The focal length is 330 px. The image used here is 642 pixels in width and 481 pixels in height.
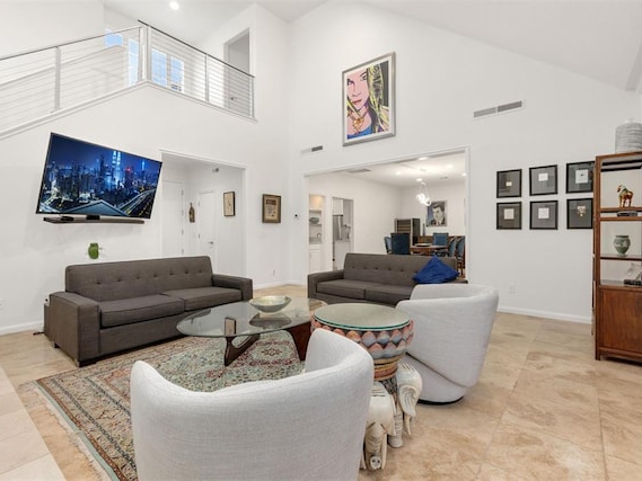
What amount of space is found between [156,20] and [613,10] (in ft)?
26.5

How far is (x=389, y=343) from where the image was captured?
162 centimetres

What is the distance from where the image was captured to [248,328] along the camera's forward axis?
235 centimetres

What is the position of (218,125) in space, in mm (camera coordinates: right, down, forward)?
(-1852, -2071, 5827)

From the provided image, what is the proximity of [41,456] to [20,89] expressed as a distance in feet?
17.6

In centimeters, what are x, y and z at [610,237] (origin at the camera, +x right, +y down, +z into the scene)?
(313, -4, 365)

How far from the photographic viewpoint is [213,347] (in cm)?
303

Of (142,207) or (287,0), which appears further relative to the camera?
(287,0)

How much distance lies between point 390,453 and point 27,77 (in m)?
5.98

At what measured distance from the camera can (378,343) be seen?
161 cm

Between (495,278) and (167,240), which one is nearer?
(495,278)

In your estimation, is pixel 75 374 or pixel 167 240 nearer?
pixel 75 374

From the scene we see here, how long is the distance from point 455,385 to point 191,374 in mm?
1868

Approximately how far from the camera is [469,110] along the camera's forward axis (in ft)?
16.0

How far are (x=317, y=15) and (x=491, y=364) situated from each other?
7.00 meters

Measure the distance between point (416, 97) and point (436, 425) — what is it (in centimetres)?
492

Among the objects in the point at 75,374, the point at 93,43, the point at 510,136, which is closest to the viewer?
the point at 75,374

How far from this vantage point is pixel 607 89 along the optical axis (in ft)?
12.9

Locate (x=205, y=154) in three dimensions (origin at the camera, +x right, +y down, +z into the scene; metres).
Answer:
(-2.01, -1.49, 5.63)

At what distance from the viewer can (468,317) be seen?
76.9 inches

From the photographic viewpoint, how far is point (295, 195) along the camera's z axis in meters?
6.98

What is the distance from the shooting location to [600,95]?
13.0 feet

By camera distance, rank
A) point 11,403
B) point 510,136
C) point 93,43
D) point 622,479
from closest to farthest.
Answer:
point 622,479
point 11,403
point 510,136
point 93,43
